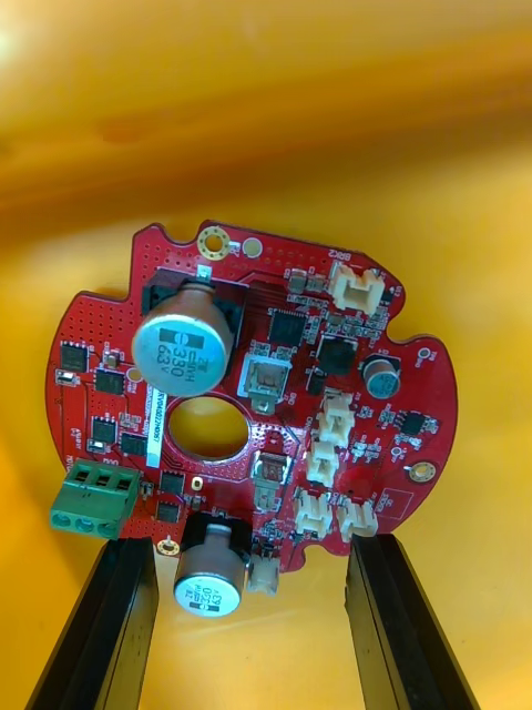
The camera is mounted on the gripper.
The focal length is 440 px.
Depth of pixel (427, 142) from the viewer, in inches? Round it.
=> ~3 in
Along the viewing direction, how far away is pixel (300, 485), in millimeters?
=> ~104 mm
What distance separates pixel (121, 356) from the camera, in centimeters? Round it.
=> ~9 cm
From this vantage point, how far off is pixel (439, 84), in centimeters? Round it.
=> ~8 cm
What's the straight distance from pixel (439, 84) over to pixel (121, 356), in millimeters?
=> ~85 mm
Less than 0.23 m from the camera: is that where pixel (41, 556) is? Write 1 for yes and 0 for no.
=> 1
